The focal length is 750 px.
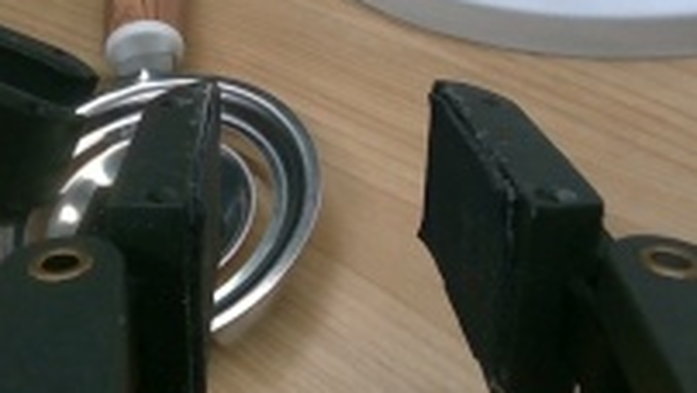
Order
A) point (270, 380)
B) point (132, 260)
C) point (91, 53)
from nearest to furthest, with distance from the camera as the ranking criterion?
point (132, 260), point (270, 380), point (91, 53)

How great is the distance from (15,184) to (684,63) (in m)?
0.148

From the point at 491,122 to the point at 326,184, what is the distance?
78 mm

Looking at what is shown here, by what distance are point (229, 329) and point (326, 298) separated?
2.0cm

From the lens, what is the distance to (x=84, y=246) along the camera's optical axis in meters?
0.070

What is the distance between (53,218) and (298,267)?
56 millimetres

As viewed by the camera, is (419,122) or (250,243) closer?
(250,243)

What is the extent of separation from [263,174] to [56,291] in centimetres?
10.2

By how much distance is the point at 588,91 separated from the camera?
0.172 metres

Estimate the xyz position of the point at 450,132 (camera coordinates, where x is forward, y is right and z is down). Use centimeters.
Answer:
(9.2, 1.2, -0.8)

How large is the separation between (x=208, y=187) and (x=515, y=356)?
0.037 metres

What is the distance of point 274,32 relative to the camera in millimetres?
199

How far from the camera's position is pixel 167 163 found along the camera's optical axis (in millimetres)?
79

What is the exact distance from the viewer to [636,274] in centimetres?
7.1

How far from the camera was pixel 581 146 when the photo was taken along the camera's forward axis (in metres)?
0.163

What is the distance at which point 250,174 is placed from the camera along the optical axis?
16.4cm

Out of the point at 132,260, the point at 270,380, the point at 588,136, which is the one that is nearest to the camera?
the point at 132,260

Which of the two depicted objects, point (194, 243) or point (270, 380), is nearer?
point (194, 243)

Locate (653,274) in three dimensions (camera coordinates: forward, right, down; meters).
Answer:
(0.071, 0.027, 0.007)

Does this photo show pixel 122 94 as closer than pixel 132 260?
No

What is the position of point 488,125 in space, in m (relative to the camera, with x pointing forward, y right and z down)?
(0.088, 0.016, -0.008)

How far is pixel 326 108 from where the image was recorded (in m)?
0.179

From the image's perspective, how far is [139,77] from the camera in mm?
177
